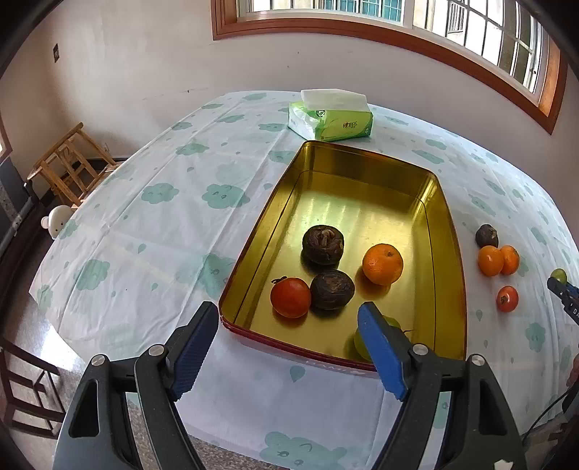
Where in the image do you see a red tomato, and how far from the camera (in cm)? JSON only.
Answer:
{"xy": [290, 297], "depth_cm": 16.2}

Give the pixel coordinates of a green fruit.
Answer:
(396,323)

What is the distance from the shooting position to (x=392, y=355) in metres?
0.07

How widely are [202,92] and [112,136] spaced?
41.21 inches

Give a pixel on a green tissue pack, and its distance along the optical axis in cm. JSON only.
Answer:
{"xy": [331, 116], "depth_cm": 31.8}

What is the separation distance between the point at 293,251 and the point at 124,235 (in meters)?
0.22

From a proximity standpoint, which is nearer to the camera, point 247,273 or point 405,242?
point 247,273

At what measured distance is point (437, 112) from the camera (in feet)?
1.96

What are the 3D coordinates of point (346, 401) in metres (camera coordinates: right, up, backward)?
(0.044, -0.118, -0.135)

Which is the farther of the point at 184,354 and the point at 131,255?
the point at 131,255

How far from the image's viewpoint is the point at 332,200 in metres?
0.26

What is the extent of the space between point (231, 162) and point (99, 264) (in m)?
0.24

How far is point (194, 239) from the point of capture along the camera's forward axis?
226mm

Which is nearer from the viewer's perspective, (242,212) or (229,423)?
(229,423)

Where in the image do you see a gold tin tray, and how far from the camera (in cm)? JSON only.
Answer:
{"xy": [447, 253], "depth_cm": 17.6}

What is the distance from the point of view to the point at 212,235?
0.23 metres

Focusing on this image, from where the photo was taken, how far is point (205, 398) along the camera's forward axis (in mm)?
134

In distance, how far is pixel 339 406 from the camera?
0.13 m

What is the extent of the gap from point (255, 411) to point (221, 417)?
2.7 centimetres

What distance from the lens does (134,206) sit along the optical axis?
262mm

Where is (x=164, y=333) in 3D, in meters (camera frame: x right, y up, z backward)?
(-0.109, -0.077, -0.164)
